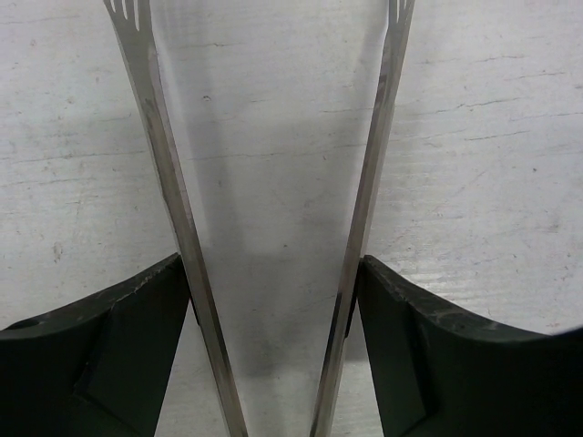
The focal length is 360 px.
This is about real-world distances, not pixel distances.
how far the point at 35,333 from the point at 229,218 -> About 3.6in.
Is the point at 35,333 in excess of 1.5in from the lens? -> Yes.
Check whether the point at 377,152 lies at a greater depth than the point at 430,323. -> Yes.
